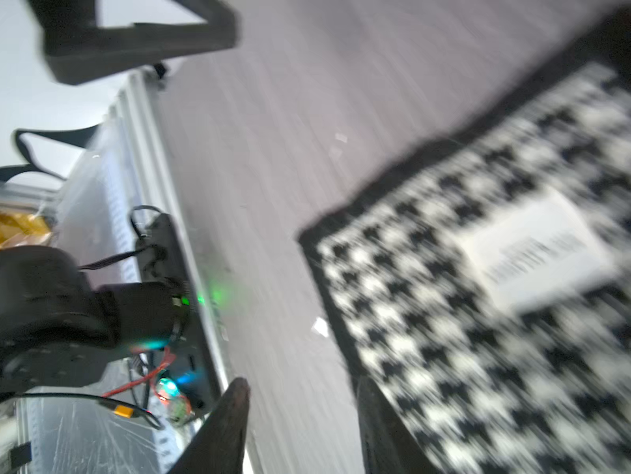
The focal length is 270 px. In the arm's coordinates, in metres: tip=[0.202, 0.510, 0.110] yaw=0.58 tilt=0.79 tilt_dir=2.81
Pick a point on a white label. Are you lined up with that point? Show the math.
White label: at (532, 250)
Spot straight below the gripper: (388, 338)
Offset right in the image ≈ 0.076 m
Offset up in the image ≈ 0.051 m
Image right, in the arm's axes = (cos(yaw), sin(yaw)) = (cos(0.58), sin(0.58)) = (0.836, 0.548)
Image up, in the arm's axes = (-sin(yaw), cos(yaw)) = (-0.548, 0.836)
Move = offset right × image right + offset up × image up = 0.076 × (0.836, 0.548) + 0.051 × (-0.548, 0.836) = (0.036, 0.084) m
Target = tip + move = (0.202, 0.510) + (0.036, 0.084) = (0.238, 0.594) m
Length of the move = √(0.036² + 0.084²) = 0.091 m
Lined up (within 0.02 m)? 0.091 ≥ 0.02, so no
